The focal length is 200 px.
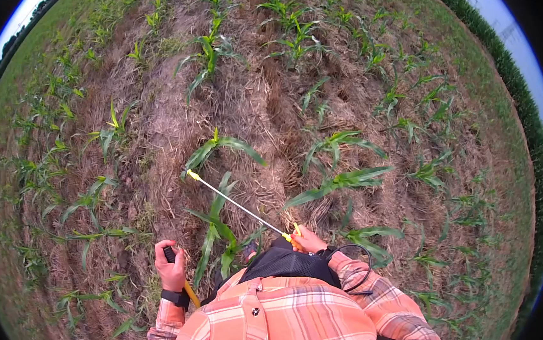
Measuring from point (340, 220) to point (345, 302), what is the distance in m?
1.092

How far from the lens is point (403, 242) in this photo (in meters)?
1.361

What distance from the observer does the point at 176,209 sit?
110.2cm

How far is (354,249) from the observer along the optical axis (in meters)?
1.132

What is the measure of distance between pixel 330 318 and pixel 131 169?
1608 millimetres

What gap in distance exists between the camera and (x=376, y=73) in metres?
1.684

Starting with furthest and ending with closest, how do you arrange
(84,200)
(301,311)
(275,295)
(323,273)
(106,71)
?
1. (106,71)
2. (84,200)
3. (323,273)
4. (275,295)
5. (301,311)

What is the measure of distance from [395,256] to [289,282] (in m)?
1.408

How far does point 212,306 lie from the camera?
0.747ft

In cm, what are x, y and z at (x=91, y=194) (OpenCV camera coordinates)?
(-116.0, 14.0, 85.0)

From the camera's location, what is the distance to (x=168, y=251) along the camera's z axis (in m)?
0.356

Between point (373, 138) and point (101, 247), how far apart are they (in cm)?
243.0

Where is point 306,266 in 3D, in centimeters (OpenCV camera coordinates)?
(7.2, 19.2, 35.6)

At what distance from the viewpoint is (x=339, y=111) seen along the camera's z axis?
134.7 cm

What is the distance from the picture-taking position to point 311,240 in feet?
1.665

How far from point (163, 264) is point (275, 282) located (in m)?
0.236

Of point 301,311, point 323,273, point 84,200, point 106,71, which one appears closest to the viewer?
point 301,311

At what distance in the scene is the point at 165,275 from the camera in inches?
12.61

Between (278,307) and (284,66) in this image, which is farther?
(284,66)

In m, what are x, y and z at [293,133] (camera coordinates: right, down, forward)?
(0.136, -0.226, 1.209)

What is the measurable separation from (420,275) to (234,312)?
1.944 meters

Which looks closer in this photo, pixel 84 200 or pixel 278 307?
pixel 278 307

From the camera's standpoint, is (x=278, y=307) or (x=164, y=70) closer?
(x=278, y=307)
